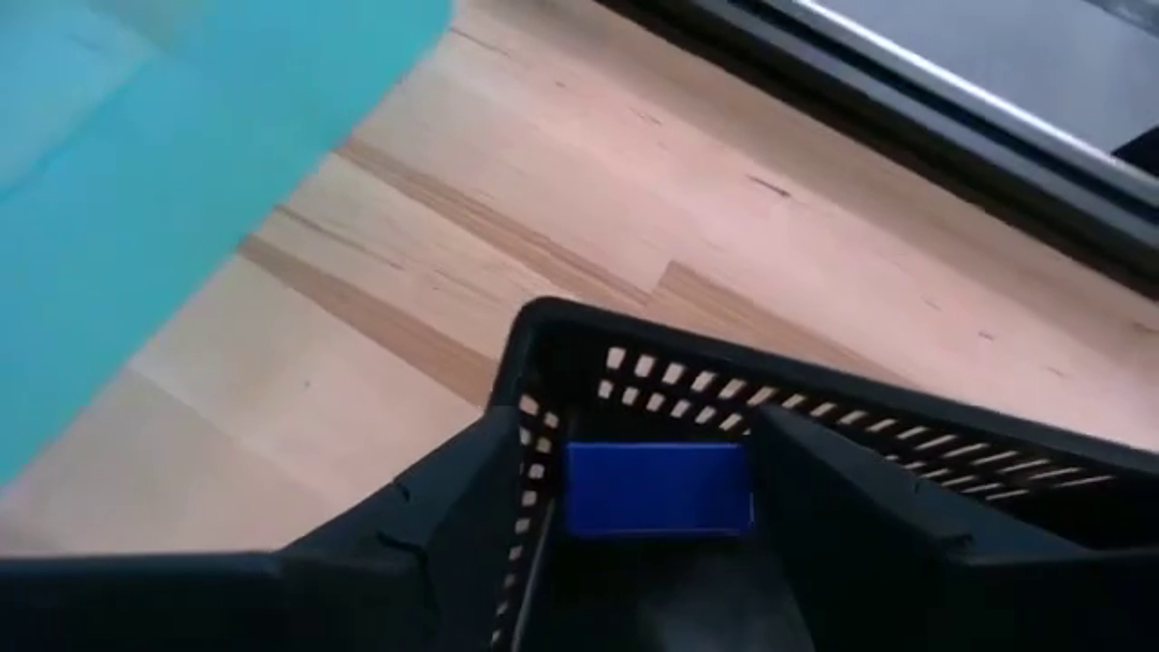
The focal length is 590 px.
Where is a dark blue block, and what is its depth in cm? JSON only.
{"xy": [645, 488], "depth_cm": 10.4}
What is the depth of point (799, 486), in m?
0.09
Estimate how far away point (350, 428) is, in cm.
16.8
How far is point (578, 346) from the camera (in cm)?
12.9
